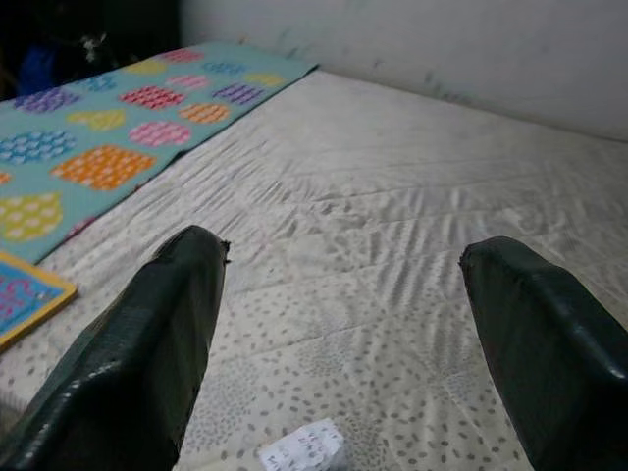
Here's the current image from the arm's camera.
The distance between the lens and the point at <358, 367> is 47 cm.
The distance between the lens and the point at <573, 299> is 7 cm.
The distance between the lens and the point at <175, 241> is 9 cm.
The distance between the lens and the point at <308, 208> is 72 cm.
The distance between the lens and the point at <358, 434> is 41 cm.
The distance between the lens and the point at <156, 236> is 61 cm.
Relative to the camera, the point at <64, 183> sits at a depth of 69 cm.
